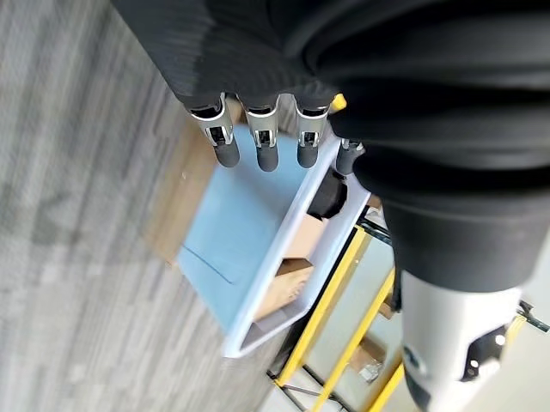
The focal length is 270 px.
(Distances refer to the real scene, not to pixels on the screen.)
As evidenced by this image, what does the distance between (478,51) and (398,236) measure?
42mm

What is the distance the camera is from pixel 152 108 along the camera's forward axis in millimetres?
552

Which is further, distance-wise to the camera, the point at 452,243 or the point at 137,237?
the point at 137,237

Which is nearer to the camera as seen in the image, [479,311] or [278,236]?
[479,311]

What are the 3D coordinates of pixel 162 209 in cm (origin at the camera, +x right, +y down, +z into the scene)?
(-28.8, -2.8, 65.8)

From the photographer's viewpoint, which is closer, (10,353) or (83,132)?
(83,132)

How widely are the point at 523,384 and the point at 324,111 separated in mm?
2042

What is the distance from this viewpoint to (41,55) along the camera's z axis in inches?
15.51

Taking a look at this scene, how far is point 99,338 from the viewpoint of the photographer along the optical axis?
726 mm

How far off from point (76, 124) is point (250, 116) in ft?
1.60

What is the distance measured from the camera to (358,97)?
63 millimetres

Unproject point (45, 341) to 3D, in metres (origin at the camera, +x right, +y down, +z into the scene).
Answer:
(-0.536, 0.274, 0.612)

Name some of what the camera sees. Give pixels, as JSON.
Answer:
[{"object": "box", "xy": [249, 257]}]

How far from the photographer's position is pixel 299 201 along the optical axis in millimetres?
430

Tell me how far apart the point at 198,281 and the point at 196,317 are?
52.7 cm

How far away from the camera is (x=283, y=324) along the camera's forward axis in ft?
2.13

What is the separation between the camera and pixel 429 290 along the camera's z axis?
73 millimetres

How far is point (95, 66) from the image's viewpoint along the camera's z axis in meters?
0.45
